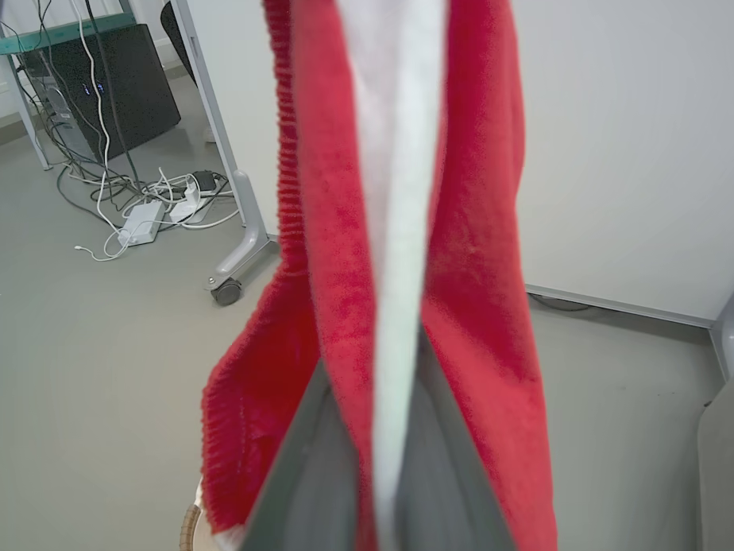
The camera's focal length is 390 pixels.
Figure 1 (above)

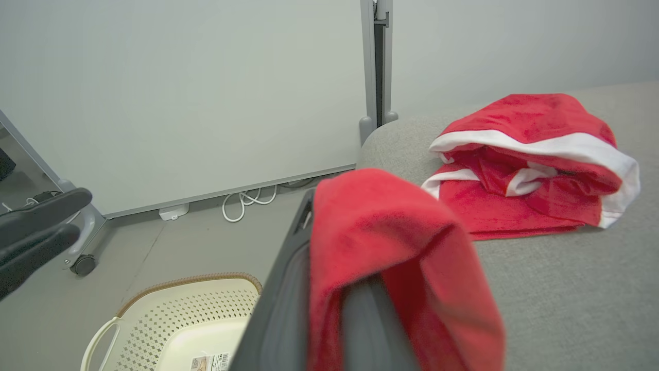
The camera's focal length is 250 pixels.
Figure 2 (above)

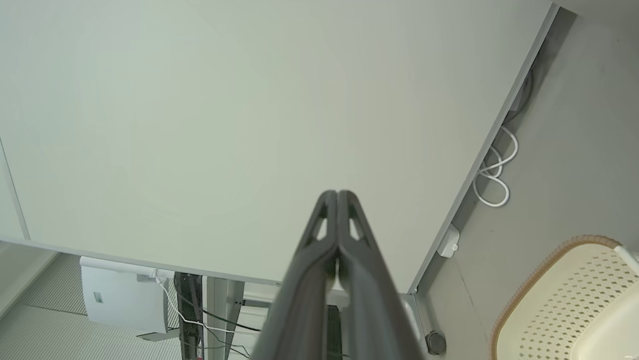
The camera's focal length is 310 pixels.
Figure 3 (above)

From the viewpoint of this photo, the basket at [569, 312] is 43.8 cm away.
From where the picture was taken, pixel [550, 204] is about 59.0 cm away.
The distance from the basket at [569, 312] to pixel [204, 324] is 123.3 cm.
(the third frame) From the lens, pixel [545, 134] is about 63.6 cm away.
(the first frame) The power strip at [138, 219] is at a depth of 118.0 cm.
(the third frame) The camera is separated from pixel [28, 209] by 85.4 cm.
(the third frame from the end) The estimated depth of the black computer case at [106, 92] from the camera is 160.8 cm.
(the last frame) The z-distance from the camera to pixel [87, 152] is 76.2 cm.
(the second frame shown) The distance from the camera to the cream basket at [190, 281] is 48.8 cm.
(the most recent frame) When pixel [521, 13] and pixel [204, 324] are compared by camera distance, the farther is pixel [204, 324].
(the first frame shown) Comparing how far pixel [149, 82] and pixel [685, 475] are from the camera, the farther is pixel [149, 82].
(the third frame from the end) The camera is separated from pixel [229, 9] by 63.7 cm.
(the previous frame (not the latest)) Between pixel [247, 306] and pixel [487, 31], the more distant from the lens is pixel [487, 31].
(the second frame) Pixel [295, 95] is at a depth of 68.4 cm.
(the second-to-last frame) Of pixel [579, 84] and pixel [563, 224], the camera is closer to pixel [563, 224].
